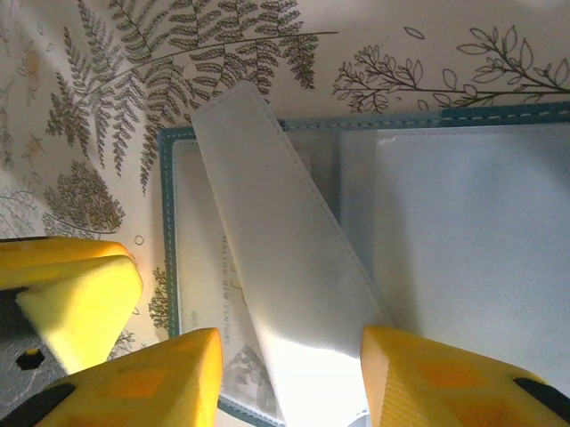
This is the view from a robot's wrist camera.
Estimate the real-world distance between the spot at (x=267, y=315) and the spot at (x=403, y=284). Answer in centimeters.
3.9 centimeters
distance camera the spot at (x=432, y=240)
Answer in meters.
0.083 meters
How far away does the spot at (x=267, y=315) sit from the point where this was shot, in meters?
0.100 meters
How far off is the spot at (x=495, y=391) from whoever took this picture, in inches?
2.3 inches
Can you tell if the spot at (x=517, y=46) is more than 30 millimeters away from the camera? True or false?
true
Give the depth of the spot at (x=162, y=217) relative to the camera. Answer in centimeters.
13.9 centimeters
